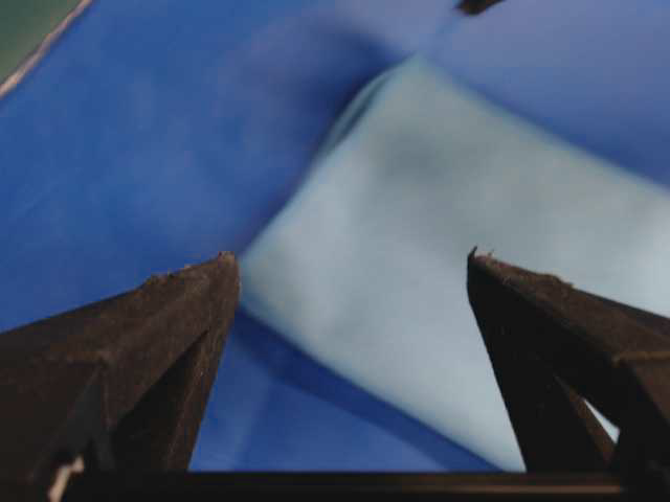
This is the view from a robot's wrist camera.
What's the distance from my viewpoint to point (572, 84)? Answer in a sentence.
That's 335 mm.
Which one is closer to the lens, point (181, 35) or point (201, 189), in this image? Answer in a sentence.
Point (201, 189) is nearer the lens.
checking depth order, point (135, 151) or point (337, 459) nearer the camera? Tell me briefly.
Point (337, 459), it seems.
Please tell me the depth of point (117, 80) as seen from the camera. Tell me briefly.
Depth: 314 mm.
From this vantage point, how far off is point (465, 41)? Tell me briefly.
Approximately 345 mm.
What's the 3D distance point (201, 189) to point (572, 84)? Answer in a sentence.
I get 193 mm.
